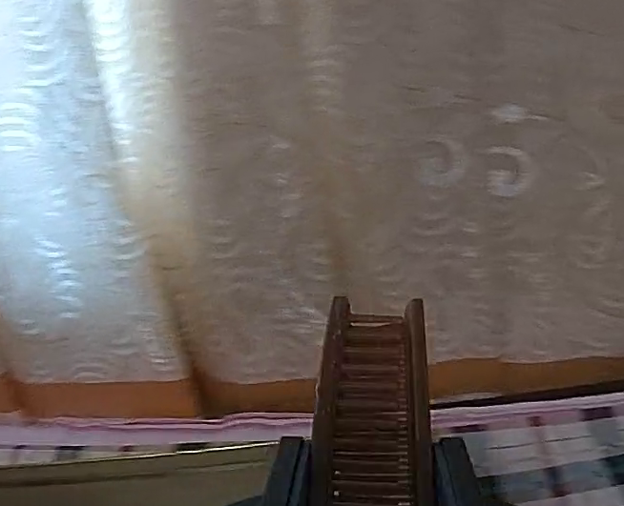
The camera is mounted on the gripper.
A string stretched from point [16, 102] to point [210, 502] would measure 242 mm.
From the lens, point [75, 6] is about 287 mm away.
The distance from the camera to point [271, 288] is 341 mm.
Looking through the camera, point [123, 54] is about 310 mm away.
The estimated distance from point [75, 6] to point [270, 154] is 141 mm.
